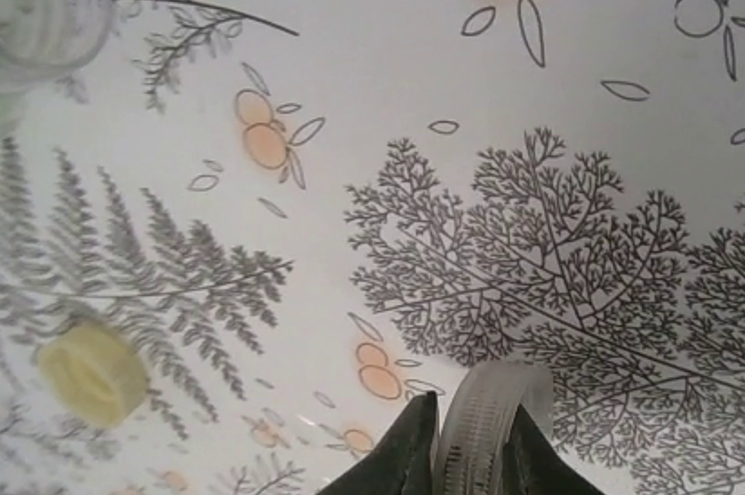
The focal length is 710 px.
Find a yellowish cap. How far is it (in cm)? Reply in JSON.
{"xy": [89, 373], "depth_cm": 19.8}
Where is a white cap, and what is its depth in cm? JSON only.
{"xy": [478, 476], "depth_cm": 12.3}
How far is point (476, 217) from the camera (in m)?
0.135
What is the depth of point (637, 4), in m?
0.104
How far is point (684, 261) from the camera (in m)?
0.124
